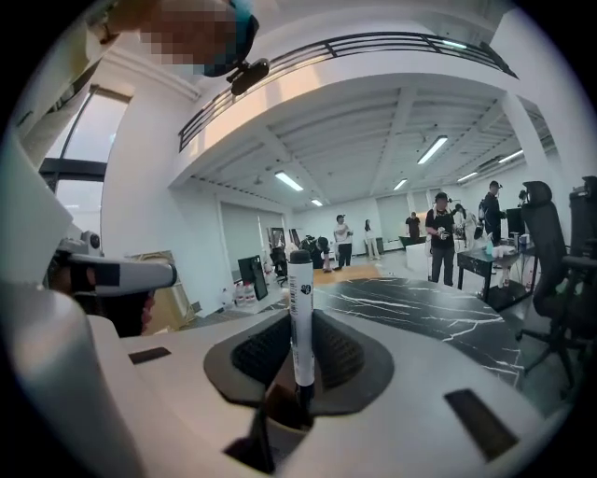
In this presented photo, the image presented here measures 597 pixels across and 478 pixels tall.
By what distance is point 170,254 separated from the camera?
6.520 feet

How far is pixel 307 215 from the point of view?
18.151ft

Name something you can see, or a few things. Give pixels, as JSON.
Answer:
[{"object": "white marker", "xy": [301, 300]}]

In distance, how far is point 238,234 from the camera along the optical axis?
3.76 meters

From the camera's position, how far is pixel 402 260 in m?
4.06

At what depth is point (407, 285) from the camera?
0.52 m

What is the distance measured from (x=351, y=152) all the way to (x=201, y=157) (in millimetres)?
2738

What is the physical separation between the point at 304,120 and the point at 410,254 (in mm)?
3972

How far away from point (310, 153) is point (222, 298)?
3681 millimetres

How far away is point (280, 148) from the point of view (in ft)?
6.66

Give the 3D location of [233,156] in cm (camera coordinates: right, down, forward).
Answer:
(-120.9, -150.5, 215.9)

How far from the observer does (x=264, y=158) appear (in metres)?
2.43

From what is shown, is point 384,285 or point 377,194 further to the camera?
point 377,194

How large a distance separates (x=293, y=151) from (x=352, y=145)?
44.56 inches

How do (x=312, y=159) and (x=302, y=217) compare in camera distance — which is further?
(x=302, y=217)

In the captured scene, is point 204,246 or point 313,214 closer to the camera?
point 204,246

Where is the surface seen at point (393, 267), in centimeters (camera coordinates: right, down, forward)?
(271.9, 79.2, 373.5)

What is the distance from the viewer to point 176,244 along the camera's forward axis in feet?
6.95
